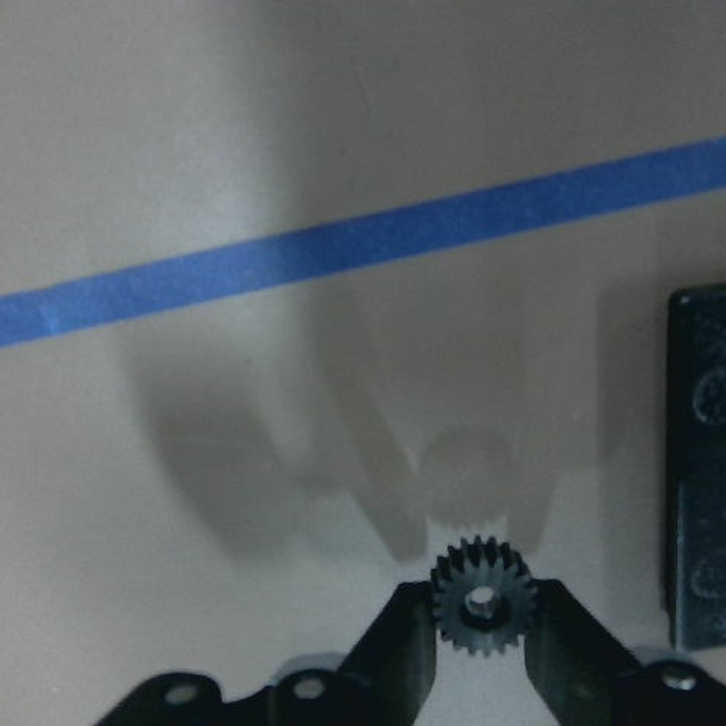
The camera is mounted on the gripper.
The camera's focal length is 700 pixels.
Question: From the gripper's perspective, how far above or below its aim is the small black gear near (465, 611)?
Answer: You need 0.6 cm up.

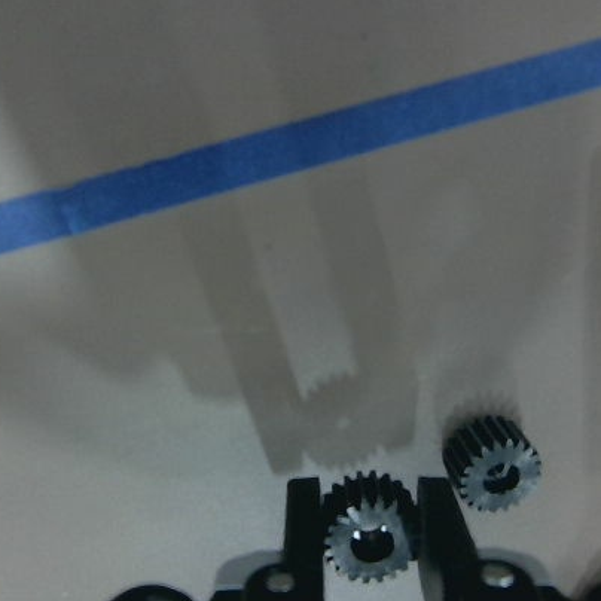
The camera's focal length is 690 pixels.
Question: From the gripper's perspective, how far above or below its aim is the small black toothed gear near (494, 467)?
Answer: You need 0.8 cm up.

